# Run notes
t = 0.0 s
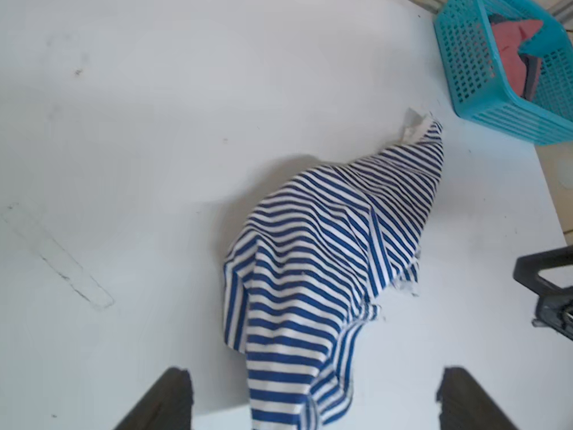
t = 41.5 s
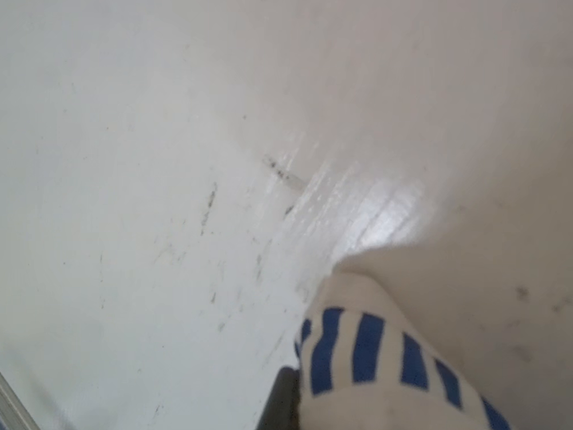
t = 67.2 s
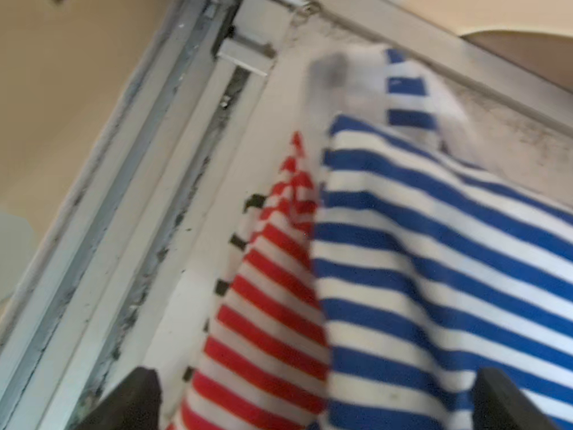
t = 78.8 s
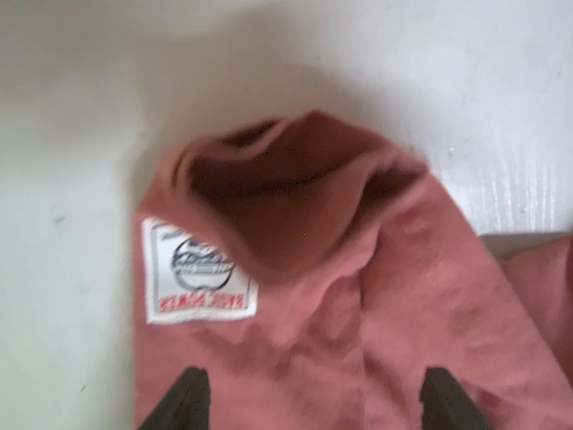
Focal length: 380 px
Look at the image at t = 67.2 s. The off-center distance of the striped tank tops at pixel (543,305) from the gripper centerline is 6.4 cm to the right.
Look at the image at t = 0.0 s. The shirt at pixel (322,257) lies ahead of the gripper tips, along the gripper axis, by 17.1 cm.
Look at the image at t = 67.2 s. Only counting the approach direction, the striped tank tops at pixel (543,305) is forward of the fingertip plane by 1.8 cm.
